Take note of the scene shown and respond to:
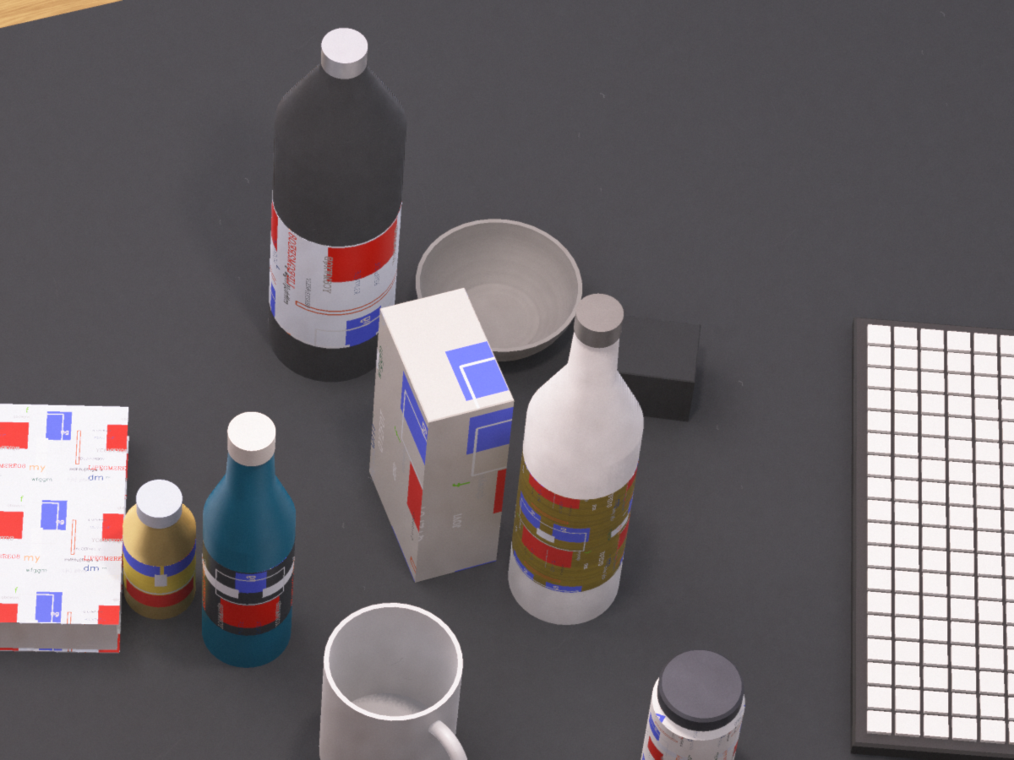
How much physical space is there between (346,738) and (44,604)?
9.25 inches

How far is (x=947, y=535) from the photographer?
2.892 metres

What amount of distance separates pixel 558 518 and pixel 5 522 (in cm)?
37.9

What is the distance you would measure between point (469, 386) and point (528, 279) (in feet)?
0.959

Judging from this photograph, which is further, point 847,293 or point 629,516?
point 847,293

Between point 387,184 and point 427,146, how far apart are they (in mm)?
291

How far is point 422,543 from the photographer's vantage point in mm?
2820

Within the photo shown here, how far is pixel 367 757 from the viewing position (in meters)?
2.705

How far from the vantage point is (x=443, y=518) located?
2.804m

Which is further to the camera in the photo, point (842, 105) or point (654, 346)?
point (842, 105)

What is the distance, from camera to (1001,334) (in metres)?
2.998

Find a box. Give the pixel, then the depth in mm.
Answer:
(439, 434), 2722 mm

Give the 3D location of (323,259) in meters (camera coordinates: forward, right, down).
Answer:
(2.840, -0.124, -0.081)

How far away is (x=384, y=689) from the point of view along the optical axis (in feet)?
9.171

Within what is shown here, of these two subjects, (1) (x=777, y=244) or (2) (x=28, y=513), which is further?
(1) (x=777, y=244)

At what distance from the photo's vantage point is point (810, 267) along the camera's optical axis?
304.1cm

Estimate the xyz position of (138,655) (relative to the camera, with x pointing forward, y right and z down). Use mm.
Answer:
(2809, -247, 184)

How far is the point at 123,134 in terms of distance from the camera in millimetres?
3072
